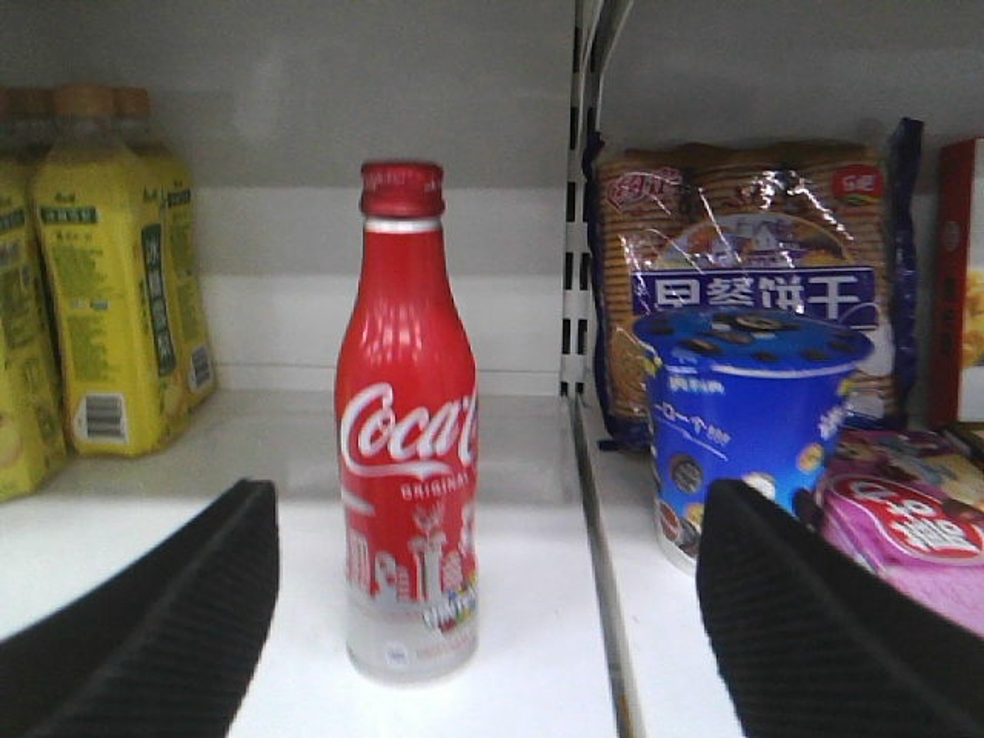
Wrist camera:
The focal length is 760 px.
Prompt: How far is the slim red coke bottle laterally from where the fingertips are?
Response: 2.7 cm left

